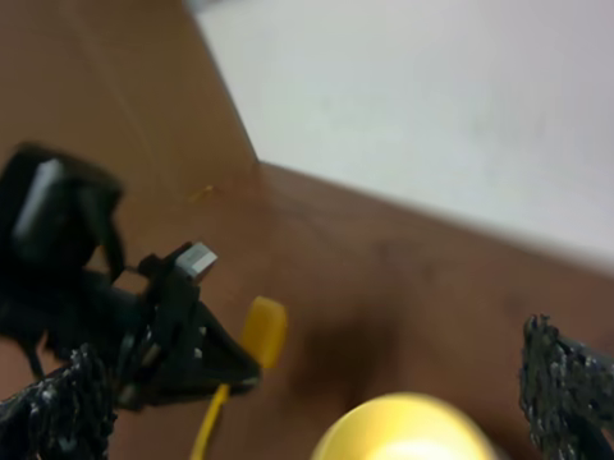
- What depth does the camera see point column 406, row 175 at?
- about 62.3 cm
- Estimate how far from the lens point column 47, row 229 is.
- about 23.9 cm
- Is point column 267, row 283 or is point column 609, row 286 the farther one from the camera?
- point column 267, row 283
- In this image, is point column 340, row 318 over 60 cm away from the camera? Yes or no?
- no
- In this photo, does point column 339, row 322 lie less than 30 cm from the point the shot was taken from? Yes or no?
- no
